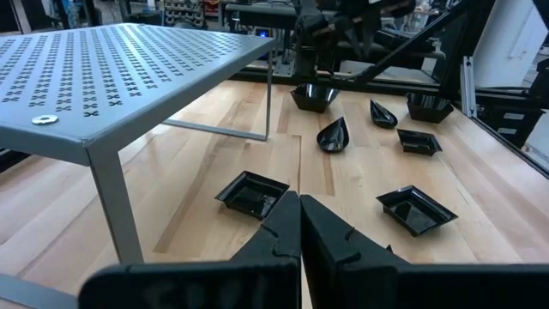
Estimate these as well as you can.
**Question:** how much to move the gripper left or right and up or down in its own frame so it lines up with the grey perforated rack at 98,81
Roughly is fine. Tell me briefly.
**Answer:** Go 13 cm left and 4 cm up.

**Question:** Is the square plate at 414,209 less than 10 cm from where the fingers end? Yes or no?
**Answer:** no

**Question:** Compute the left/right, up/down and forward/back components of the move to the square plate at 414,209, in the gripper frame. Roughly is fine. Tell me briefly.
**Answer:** It's 15 cm right, 11 cm down and 18 cm forward.

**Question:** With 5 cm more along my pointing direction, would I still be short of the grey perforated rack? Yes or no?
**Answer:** yes

